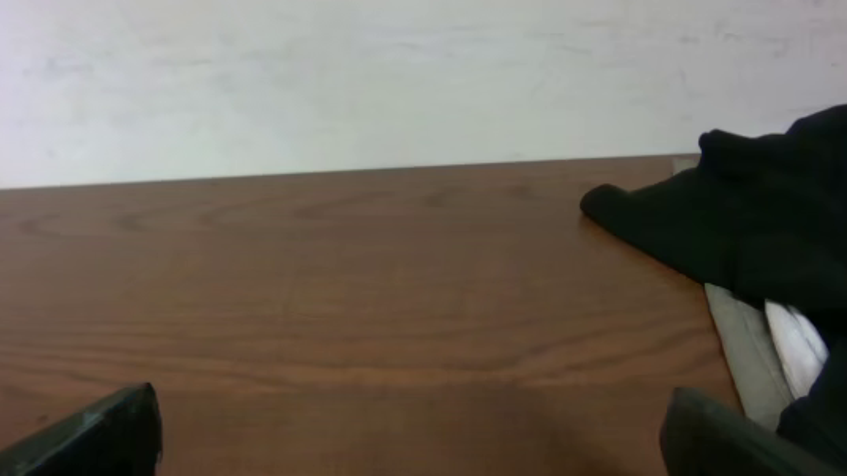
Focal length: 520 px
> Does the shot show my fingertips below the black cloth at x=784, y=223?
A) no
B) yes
B)
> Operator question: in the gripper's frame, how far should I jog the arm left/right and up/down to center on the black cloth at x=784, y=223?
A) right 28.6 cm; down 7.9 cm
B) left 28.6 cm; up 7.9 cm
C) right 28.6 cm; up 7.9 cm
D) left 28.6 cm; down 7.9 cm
A)
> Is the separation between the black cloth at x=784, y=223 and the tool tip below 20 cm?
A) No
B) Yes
A)
